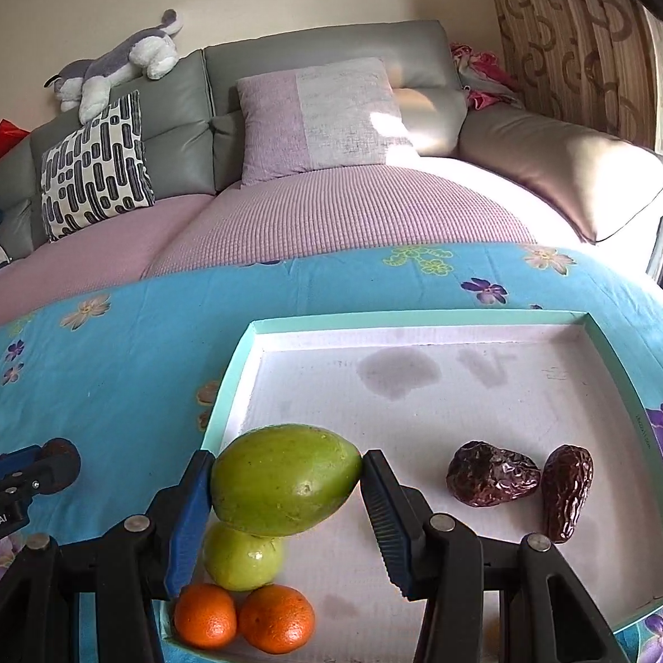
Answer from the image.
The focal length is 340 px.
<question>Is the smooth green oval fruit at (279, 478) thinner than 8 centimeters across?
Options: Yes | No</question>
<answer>Yes</answer>
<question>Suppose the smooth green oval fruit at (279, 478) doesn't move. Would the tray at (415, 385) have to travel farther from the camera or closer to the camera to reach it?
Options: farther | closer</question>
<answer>closer</answer>
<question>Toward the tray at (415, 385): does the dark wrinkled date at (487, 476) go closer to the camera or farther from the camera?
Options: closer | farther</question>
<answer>farther</answer>
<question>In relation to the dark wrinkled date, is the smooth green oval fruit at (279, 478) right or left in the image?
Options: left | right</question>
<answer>left</answer>
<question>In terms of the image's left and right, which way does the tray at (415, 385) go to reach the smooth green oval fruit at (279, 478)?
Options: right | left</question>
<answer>left</answer>
